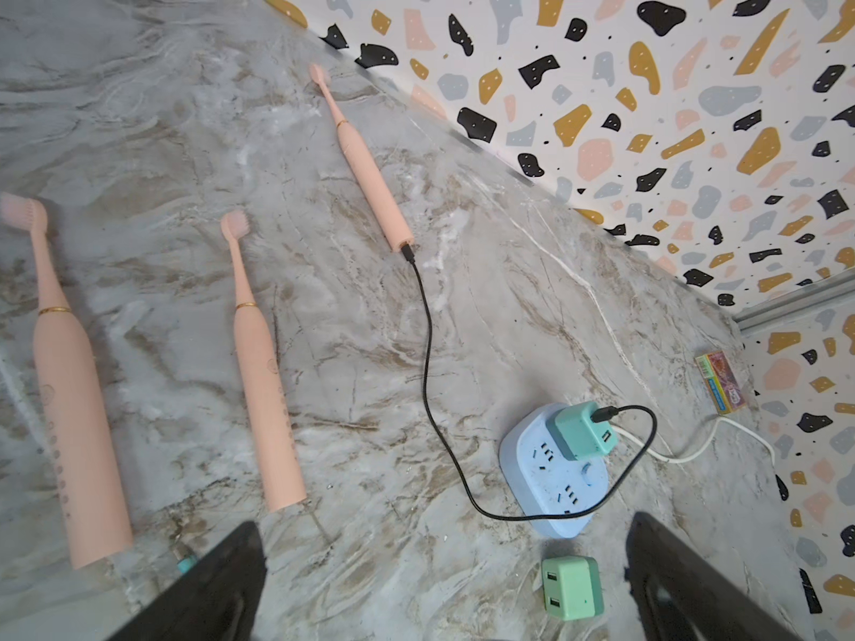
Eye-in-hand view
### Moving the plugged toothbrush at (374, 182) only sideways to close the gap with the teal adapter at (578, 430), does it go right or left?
right

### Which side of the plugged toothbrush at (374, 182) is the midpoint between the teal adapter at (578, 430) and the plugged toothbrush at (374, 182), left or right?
right

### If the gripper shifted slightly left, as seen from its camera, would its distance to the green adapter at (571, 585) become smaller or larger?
larger

